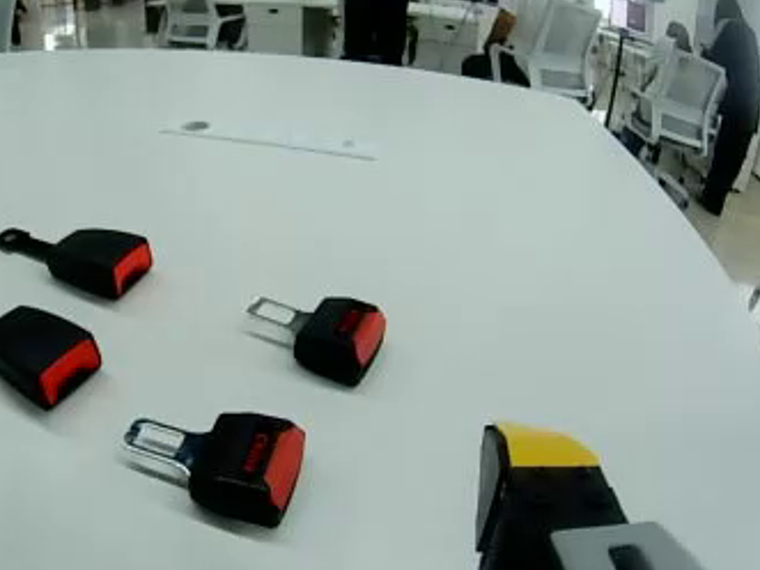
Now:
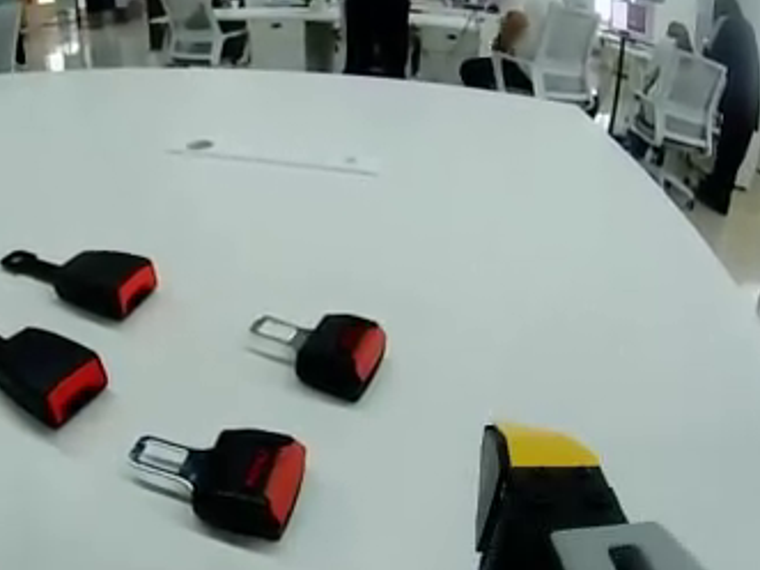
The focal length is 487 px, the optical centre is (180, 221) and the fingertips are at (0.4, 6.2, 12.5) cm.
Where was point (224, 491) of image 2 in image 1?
[222, 477]
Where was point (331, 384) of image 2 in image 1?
[330, 369]
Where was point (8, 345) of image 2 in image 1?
[0, 324]
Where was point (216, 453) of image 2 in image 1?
[214, 437]
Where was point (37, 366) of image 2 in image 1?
[30, 346]
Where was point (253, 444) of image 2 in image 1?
[252, 429]
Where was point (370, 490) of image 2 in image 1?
[369, 477]
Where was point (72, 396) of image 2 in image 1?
[65, 377]
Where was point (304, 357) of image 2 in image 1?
[302, 340]
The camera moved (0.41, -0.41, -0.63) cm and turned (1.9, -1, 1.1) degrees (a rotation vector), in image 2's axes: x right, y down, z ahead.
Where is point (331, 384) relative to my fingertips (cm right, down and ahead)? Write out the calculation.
In image 1: (330, 369)
Lens distortion: too large to triangulate
Depth by eye: about 27.1 cm
Right of the camera: about 9.1 cm
Down from the camera: about 9.8 cm
From the fingertips = (right, down, depth) - fingertips = (9.1, 9.8, 27.1) - (0.4, 6.2, 12.5) = (8.7, 3.6, 14.6) cm
Between the fingers? no
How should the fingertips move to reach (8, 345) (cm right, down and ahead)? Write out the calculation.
In image 1: (0, 324)
Lens distortion: small
With the camera's turn undone = (0, 324) rotated by (-1.9, 1, -1.1) degrees = (10, 344)
Disparity in x = 10 - 8 = 2 px, too small to triangulate
Depth by eye: about 30.1 cm
Right of the camera: about -11.5 cm
Down from the camera: about 8.2 cm
From the fingertips = (right, down, depth) - fingertips = (-11.5, 8.2, 30.1) - (0.4, 6.2, 12.5) = (-11.9, 2.0, 17.6) cm
Between the fingers? no
